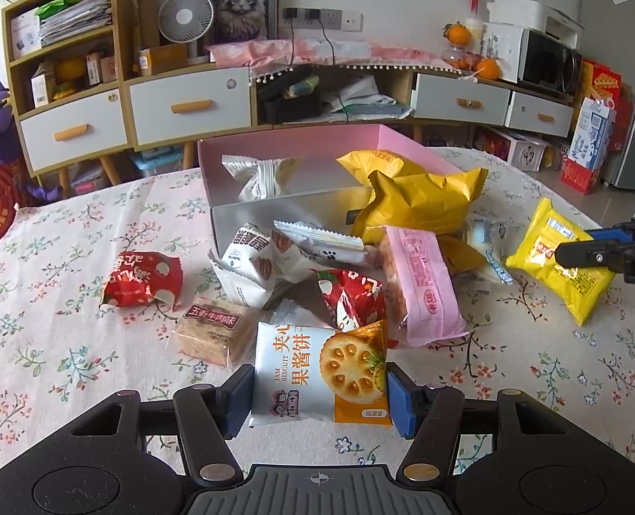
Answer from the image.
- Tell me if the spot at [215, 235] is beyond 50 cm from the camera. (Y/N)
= N.
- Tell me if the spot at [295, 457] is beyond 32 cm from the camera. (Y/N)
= N.
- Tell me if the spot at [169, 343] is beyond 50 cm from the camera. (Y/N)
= N.
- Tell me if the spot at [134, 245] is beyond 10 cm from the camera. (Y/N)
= Y.
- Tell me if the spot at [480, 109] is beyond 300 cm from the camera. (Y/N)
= N.
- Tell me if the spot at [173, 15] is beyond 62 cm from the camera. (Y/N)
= Y.
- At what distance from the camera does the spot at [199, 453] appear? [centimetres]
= 6.3
